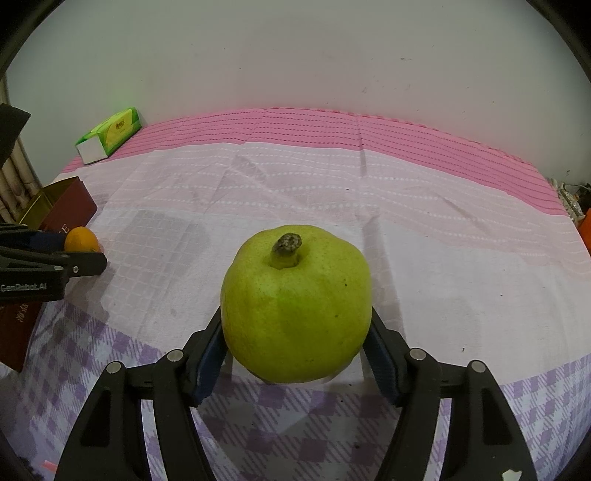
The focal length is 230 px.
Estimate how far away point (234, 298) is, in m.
0.076
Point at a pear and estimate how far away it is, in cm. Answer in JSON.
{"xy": [296, 307], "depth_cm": 6.9}
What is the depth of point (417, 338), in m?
0.106
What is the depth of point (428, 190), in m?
0.190
